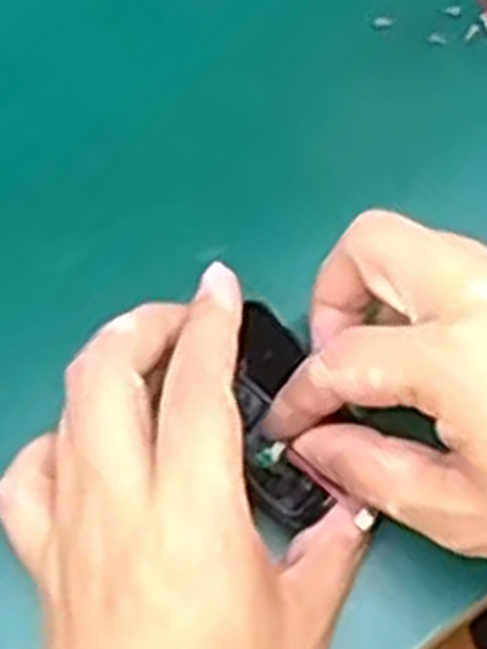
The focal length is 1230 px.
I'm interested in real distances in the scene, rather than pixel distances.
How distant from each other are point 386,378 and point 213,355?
0.053 meters

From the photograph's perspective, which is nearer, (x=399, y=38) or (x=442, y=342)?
(x=442, y=342)

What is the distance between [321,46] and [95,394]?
190 mm

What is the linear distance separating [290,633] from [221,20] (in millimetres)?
245

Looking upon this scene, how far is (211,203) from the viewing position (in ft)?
1.596

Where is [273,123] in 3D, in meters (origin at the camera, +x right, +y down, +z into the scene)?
(0.012, -0.080, 0.487)

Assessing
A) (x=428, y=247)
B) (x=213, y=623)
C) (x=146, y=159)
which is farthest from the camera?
(x=146, y=159)

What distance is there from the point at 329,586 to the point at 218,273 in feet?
0.343

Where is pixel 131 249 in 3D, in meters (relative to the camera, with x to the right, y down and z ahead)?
(-0.043, -0.030, 0.480)

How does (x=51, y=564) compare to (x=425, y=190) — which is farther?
(x=425, y=190)

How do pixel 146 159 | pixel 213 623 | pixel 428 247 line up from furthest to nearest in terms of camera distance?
pixel 146 159, pixel 428 247, pixel 213 623

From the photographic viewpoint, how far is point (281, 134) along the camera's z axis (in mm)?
488

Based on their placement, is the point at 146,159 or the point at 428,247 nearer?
the point at 428,247

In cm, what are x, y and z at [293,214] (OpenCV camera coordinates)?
(2.0, -4.4, 48.9)

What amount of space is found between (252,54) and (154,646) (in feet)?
0.795

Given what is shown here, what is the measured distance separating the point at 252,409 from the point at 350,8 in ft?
0.565

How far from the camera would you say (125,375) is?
0.377 m

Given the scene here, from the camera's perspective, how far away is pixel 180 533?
350 millimetres

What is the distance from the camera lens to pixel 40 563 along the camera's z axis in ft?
1.280

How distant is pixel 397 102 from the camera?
48.7cm

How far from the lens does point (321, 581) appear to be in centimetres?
38.8

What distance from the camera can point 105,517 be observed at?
362 millimetres

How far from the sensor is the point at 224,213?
487mm
